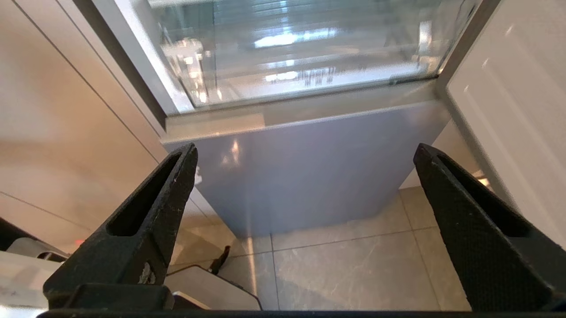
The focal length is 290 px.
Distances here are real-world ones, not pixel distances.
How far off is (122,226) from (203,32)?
435 mm

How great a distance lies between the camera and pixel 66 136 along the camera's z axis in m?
0.606

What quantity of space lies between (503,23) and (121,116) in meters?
0.652

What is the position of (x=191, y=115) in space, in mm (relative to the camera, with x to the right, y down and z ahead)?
(-187, -88, 588)

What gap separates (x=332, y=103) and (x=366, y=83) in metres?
0.077

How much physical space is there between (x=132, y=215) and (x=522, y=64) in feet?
1.488

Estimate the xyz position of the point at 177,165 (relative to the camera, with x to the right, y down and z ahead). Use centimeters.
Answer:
(-4.0, 0.3, 10.9)

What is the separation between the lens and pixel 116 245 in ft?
0.243

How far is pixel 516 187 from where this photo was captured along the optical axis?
1.293ft

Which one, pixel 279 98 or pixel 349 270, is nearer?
pixel 279 98

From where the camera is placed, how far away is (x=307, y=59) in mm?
522

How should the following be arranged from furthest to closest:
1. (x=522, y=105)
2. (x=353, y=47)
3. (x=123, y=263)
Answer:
(x=353, y=47) > (x=522, y=105) > (x=123, y=263)

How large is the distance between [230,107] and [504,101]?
45.2 centimetres

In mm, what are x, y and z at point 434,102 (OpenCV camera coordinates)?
(298, -108, 556)

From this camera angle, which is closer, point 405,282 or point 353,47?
point 353,47

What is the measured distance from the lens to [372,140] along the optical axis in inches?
24.98

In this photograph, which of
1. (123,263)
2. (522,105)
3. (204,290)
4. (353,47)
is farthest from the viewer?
(204,290)

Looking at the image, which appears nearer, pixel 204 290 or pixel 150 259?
pixel 150 259

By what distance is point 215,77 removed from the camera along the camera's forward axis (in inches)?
20.59

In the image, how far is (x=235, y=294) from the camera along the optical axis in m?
0.918

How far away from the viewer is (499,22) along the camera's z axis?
0.373 m

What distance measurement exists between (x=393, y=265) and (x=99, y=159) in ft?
3.515

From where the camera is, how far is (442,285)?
1.077 metres
